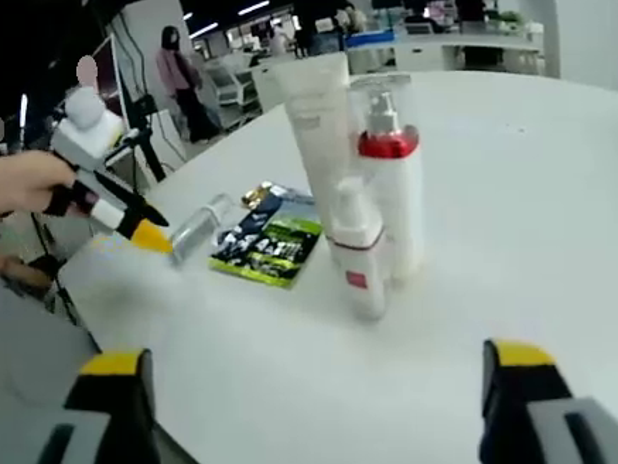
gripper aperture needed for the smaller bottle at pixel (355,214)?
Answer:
0.030 metres.
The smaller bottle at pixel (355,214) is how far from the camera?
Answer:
0.172 metres.
